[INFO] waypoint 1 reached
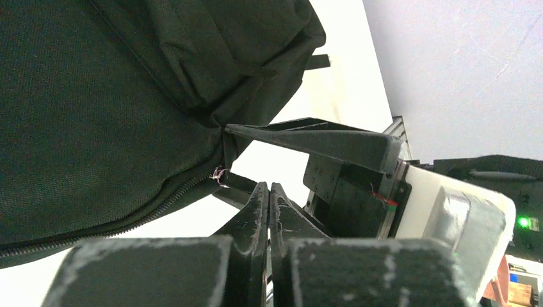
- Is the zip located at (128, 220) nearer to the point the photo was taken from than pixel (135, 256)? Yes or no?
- no
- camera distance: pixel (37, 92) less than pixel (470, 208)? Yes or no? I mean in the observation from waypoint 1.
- no
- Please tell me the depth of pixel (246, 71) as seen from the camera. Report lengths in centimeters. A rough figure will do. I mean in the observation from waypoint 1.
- 26 cm
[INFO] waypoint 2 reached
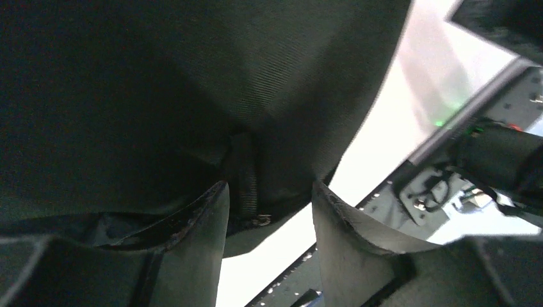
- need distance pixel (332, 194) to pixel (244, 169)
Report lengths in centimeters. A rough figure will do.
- 5 cm
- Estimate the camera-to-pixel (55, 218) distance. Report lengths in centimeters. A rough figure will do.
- 14 cm
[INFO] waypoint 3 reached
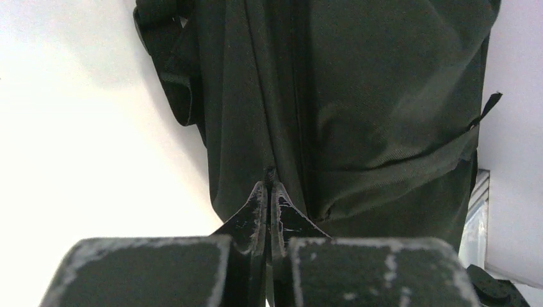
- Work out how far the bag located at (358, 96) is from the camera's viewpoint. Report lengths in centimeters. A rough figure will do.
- 21 cm
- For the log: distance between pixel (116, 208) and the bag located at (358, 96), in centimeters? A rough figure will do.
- 20 cm
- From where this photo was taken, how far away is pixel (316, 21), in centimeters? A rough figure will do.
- 19 cm
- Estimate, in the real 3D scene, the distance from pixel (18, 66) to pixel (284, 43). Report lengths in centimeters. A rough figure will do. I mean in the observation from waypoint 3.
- 16 cm
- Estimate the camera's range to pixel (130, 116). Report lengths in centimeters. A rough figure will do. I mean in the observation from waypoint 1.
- 20 cm
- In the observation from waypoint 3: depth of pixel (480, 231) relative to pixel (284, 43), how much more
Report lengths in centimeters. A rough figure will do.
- 49 cm
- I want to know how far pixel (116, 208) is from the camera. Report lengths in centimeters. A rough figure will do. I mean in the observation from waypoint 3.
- 20 cm
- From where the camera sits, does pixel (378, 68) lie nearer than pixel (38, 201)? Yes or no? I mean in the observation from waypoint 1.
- no
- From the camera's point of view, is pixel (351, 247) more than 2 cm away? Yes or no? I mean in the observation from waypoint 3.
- yes
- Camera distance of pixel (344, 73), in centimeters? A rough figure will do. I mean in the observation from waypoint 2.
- 15 cm
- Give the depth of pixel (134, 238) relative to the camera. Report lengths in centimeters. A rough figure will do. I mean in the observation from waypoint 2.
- 8 cm
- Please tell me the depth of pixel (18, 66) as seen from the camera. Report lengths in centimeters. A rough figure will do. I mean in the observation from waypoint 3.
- 16 cm
